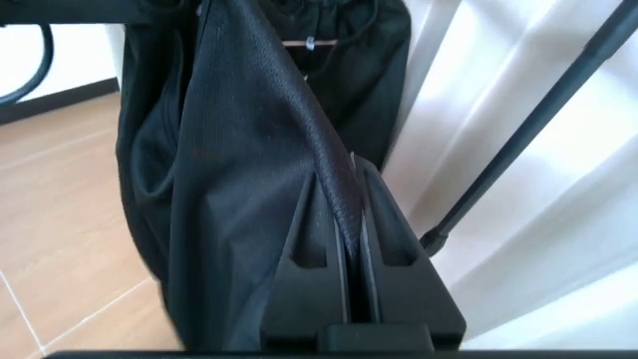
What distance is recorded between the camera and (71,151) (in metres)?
1.368

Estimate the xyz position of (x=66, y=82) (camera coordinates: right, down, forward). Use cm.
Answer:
(-116.5, -45.8, 147.1)

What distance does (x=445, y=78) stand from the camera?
0.560 m

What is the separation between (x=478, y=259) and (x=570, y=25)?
21.00 inches

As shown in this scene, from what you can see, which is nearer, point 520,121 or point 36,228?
point 520,121

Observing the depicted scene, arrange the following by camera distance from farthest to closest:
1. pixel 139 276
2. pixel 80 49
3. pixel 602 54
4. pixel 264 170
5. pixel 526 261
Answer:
pixel 80 49 → pixel 139 276 → pixel 526 261 → pixel 602 54 → pixel 264 170

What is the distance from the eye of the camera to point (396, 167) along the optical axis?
0.734m

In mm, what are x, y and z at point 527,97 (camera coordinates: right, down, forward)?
(335, -132, 501)

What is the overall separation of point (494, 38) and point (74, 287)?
4.274 feet

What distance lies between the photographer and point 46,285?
0.994 meters

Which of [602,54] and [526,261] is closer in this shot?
[602,54]

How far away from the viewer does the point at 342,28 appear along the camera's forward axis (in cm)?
52.3

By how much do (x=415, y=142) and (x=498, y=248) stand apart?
1.034 ft

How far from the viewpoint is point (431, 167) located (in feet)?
2.358

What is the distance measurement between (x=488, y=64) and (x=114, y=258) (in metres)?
1.241

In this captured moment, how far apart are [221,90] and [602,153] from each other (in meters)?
0.608

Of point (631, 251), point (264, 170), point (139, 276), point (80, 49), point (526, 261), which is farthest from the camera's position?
point (80, 49)

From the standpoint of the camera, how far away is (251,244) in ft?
0.515

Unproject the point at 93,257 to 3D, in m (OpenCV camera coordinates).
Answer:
(-0.770, 0.267, 1.092)

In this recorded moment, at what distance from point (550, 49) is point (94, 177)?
5.046ft

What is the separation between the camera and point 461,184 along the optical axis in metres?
0.655

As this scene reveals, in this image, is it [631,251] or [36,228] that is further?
[36,228]

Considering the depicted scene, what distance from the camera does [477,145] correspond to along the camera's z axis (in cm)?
61.1
